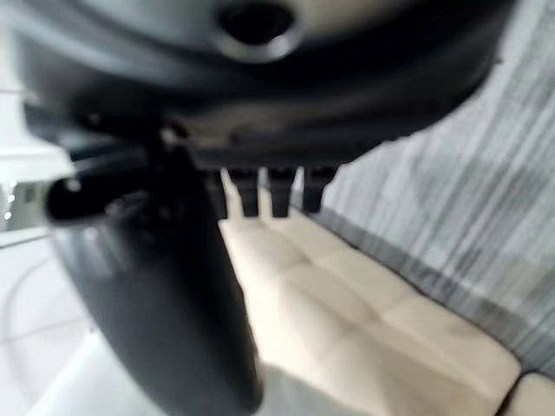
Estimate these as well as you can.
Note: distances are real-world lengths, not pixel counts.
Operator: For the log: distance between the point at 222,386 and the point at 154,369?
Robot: About 21 millimeters apart.
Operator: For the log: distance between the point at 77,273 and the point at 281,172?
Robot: About 101 millimeters apart.
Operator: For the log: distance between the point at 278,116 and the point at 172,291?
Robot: About 47 millimeters apart.
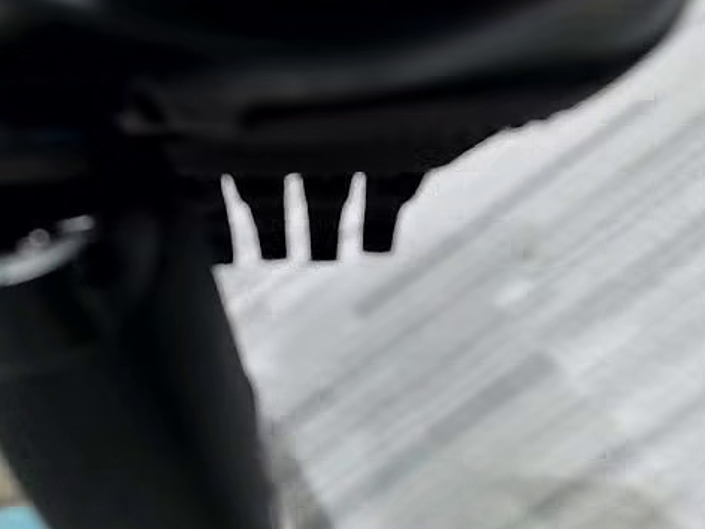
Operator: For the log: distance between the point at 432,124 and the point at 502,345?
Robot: About 631 millimeters apart.
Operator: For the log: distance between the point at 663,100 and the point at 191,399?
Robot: About 879 millimeters apart.
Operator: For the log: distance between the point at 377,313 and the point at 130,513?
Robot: About 651 millimeters apart.
